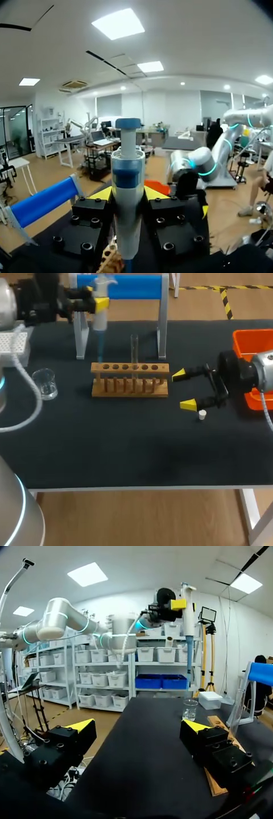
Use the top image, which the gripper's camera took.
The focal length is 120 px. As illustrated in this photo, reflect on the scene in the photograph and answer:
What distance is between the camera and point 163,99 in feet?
16.557

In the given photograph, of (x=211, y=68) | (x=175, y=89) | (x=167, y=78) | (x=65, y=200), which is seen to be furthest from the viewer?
(x=175, y=89)

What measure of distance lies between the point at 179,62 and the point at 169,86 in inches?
80.82

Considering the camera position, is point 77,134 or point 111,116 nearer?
point 77,134

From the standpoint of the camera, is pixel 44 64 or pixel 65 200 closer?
pixel 65 200

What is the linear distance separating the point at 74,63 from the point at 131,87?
9.341ft

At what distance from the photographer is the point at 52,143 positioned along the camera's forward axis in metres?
3.785

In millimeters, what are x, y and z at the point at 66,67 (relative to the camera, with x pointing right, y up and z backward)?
(-1651, 1717, -2215)

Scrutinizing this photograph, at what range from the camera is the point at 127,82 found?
3.871 meters

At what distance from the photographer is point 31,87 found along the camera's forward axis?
2663 mm

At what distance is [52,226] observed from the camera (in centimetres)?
33.9

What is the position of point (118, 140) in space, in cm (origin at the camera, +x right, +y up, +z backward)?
(-38.1, -9.1, -256.7)

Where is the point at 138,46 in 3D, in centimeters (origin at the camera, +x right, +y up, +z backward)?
(7.7, 172.5, -184.1)

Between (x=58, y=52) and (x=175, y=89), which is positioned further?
(x=175, y=89)

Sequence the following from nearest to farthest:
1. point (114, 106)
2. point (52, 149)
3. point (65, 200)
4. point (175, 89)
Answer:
point (65, 200) → point (52, 149) → point (175, 89) → point (114, 106)

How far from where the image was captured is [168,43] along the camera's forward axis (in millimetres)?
1682

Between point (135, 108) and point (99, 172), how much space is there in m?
3.708

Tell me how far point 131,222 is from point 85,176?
2.764 m

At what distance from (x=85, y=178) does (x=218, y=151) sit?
99.21 inches

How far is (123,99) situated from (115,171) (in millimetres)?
5920

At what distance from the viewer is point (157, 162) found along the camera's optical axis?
10.742 ft

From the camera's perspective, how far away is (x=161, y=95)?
5048mm

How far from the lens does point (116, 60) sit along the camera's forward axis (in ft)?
7.893
